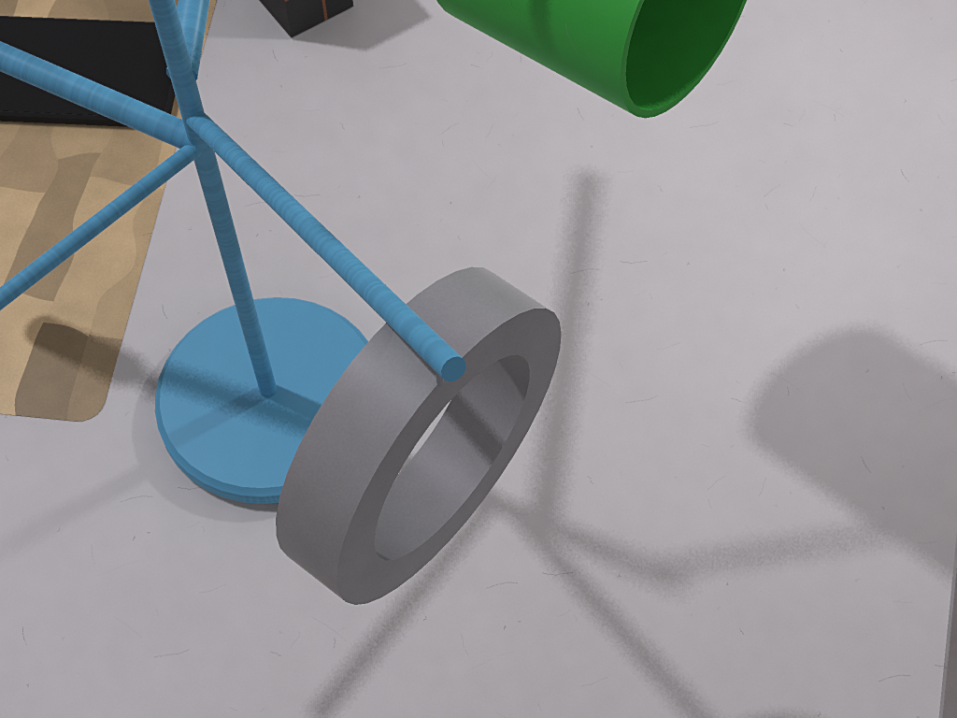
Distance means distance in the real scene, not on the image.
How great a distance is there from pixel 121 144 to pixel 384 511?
0.402 m

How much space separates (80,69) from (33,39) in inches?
1.50

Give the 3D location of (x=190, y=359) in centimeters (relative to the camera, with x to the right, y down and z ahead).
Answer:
(-14.2, 0.0, 71.7)

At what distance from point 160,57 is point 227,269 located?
26.2cm

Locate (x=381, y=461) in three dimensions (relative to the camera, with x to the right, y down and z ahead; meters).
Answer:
(-0.027, 0.028, 0.399)

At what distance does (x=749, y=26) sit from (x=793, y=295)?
18.6 cm

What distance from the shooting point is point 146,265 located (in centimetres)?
76.3

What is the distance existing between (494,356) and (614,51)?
0.118 meters

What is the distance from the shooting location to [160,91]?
2.662 feet

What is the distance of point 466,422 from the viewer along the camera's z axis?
49.0cm

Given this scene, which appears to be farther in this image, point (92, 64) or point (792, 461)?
point (92, 64)

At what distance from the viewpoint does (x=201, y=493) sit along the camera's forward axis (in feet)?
2.281

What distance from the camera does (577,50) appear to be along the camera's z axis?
48.9cm

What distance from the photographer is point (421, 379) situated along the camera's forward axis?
1.320 feet

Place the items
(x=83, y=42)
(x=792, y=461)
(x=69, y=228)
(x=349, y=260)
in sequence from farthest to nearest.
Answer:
(x=83, y=42), (x=69, y=228), (x=792, y=461), (x=349, y=260)

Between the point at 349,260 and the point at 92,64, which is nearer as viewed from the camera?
the point at 349,260

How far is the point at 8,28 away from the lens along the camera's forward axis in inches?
32.94

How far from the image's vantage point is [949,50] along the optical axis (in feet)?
2.732

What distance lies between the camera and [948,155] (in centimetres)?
79.4

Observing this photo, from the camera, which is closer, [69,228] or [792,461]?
[792,461]

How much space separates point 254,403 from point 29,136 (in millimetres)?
226

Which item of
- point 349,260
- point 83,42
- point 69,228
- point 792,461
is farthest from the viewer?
point 83,42

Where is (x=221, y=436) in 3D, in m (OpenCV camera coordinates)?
(-0.123, 0.037, 0.695)
